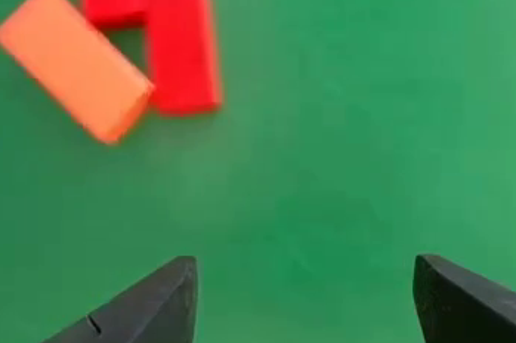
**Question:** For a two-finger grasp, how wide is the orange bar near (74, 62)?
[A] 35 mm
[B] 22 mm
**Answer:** [A] 35 mm

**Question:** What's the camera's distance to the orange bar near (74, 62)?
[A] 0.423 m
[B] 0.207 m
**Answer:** [B] 0.207 m

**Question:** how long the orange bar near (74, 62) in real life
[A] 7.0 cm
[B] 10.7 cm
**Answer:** [A] 7.0 cm

